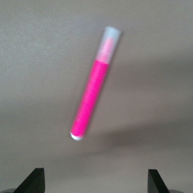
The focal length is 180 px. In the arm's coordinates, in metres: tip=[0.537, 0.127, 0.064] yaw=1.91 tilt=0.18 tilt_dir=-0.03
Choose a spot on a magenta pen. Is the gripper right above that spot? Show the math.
Magenta pen: pixel (92, 88)
Where the gripper would land: (104, 140)
Error right in the picture ≈ -0.010 m
Error up in the picture ≈ 0.070 m
Picture right, in the arm's axes = (cos(yaw), sin(yaw)) = (cos(1.91), sin(1.91)) = (-0.333, 0.943)
Picture up, in the arm's axes = (-sin(yaw), cos(yaw)) = (-0.943, -0.333)
Move = error right × picture right + error up × picture up = -0.010 × (-0.333, 0.943) + 0.070 × (-0.943, -0.333) = (-0.063, -0.033) m
Target = tip + move = (0.537, 0.127) + (-0.063, -0.033) = (0.474, 0.094) m
Distance to move = √((-0.063)² + (-0.033)²) = 0.071 m
Lined up (within 0.02 m)? 0.071 ≥ 0.02, so no
